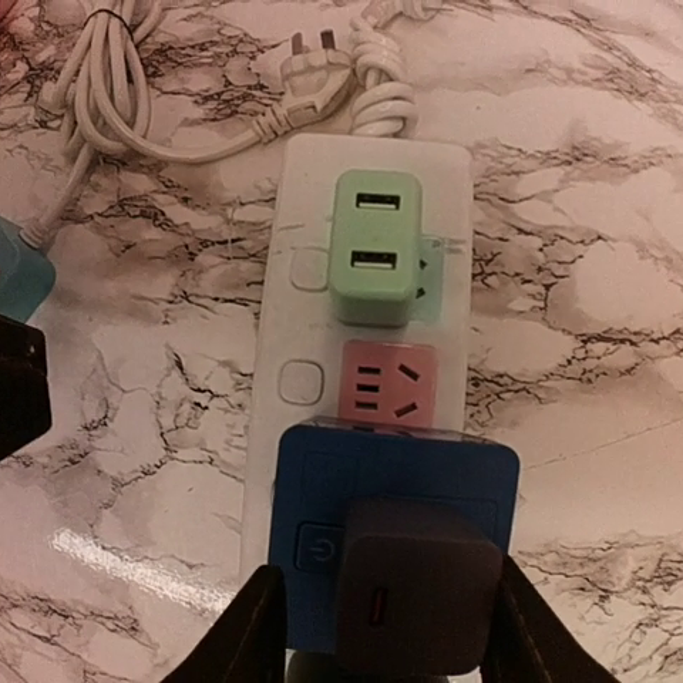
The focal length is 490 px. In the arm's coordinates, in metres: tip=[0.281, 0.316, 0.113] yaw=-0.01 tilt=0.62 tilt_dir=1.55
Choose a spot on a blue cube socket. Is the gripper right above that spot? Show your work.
Blue cube socket: at (397, 470)
Going straight down, the gripper lands at: (376, 586)
Gap right in the image ≈ 0.005 m
Gap up in the image ≈ 0.024 m
Image right, in the arm's axes = (cos(yaw), sin(yaw)) = (cos(-0.01), sin(-0.01)) = (1.000, -0.010)
Image up, in the arm's axes = (-sin(yaw), cos(yaw)) = (0.010, 1.000)
Move = gap right × image right + gap up × image up = 0.005 × (1.000, -0.010) + 0.024 × (0.010, 1.000) = (0.005, 0.024) m
New position = tip + move = (0.281, 0.316) + (0.005, 0.024) = (0.286, 0.340) m
Length of the move = √(0.005² + 0.024²) = 0.025 m
Lined up (within 0.02 m)? 0.025 ≥ 0.02, so no
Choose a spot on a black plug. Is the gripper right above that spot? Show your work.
Black plug: at (420, 598)
Going straight down, the gripper lands at: (376, 586)
Gap right in the image ≈ 0.007 m
Gap up in the image ≈ 0.004 m
Image right, in the arm's axes = (cos(yaw), sin(yaw)) = (cos(-0.01), sin(-0.01)) = (1.000, -0.010)
Image up, in the arm's axes = (-sin(yaw), cos(yaw)) = (0.010, 1.000)
Move = gap right × image right + gap up × image up = 0.007 × (1.000, -0.010) + 0.004 × (0.010, 1.000) = (0.007, 0.004) m
New position = tip + move = (0.281, 0.316) + (0.007, 0.004) = (0.288, 0.320) m
Length of the move = √(0.007² + 0.004²) = 0.008 m
Lined up (within 0.02 m)? 0.008 < 0.02, so yes
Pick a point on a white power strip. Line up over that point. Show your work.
White power strip: at (299, 212)
Going straight down, the gripper lands at: (376, 586)
Gap right in the image ≈ -0.027 m
Gap up in the image ≈ 0.114 m
Image right, in the arm's axes = (cos(yaw), sin(yaw)) = (cos(-0.01), sin(-0.01)) = (1.000, -0.010)
Image up, in the arm's axes = (-sin(yaw), cos(yaw)) = (0.010, 1.000)
Move = gap right × image right + gap up × image up = -0.027 × (1.000, -0.010) + 0.114 × (0.010, 1.000) = (-0.026, 0.114) m
New position = tip + move = (0.281, 0.316) + (-0.026, 0.114) = (0.255, 0.430) m
Length of the move = √((-0.026)² + 0.114²) = 0.117 m
Lined up before moving (within 0.02 m)? 0.117 ≥ 0.02, so no
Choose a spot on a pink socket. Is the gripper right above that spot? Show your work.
Pink socket: at (392, 384)
Going straight down, the gripper lands at: (376, 586)
Gap right in the image ≈ 0.008 m
Gap up in the image ≈ 0.048 m
Image right, in the arm's axes = (cos(yaw), sin(yaw)) = (cos(-0.01), sin(-0.01)) = (1.000, -0.010)
Image up, in the arm's axes = (-sin(yaw), cos(yaw)) = (0.010, 1.000)
Move = gap right × image right + gap up × image up = 0.008 × (1.000, -0.010) + 0.048 × (0.010, 1.000) = (0.008, 0.048) m
New position = tip + move = (0.281, 0.316) + (0.008, 0.048) = (0.289, 0.364) m
Length of the move = √(0.008² + 0.048²) = 0.049 m
Lined up (within 0.02 m)? 0.049 ≥ 0.02, so no
